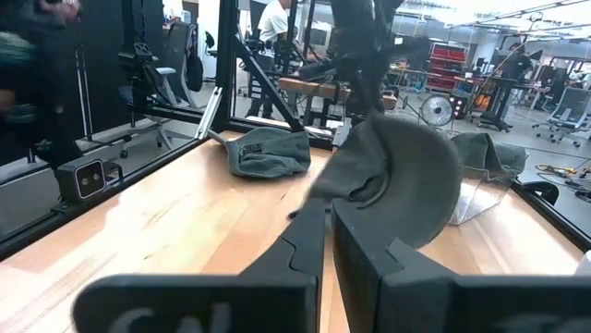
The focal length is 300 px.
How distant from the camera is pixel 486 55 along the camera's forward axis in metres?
3.990

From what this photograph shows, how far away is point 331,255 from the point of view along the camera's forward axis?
38.1cm

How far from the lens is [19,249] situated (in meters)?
0.330

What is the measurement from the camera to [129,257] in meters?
0.337

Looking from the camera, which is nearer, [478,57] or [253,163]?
[253,163]

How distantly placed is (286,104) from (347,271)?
2.593 ft

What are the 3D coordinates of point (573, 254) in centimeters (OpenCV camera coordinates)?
(46.0, 14.3, 49.1)

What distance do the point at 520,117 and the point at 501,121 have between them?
24.4 cm

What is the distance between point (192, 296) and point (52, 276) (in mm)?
363

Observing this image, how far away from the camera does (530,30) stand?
390.7 cm

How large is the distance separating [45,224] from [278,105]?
0.594m

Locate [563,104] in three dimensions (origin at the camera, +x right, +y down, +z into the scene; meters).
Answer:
(3.693, -0.864, 4.086)

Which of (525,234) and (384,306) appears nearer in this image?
(384,306)

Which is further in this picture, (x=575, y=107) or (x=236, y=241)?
(x=575, y=107)

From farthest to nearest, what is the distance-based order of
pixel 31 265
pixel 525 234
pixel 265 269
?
pixel 525 234 → pixel 31 265 → pixel 265 269

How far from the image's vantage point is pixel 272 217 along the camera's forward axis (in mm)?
463

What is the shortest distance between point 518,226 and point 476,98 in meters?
4.242

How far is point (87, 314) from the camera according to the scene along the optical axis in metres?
0.037

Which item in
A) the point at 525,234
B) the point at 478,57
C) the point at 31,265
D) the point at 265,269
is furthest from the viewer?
the point at 478,57

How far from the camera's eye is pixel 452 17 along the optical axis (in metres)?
3.876

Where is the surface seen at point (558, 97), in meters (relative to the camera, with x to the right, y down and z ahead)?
(3.615, -0.965, 4.083)

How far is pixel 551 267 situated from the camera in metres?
0.447

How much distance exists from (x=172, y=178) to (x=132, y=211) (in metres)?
0.119
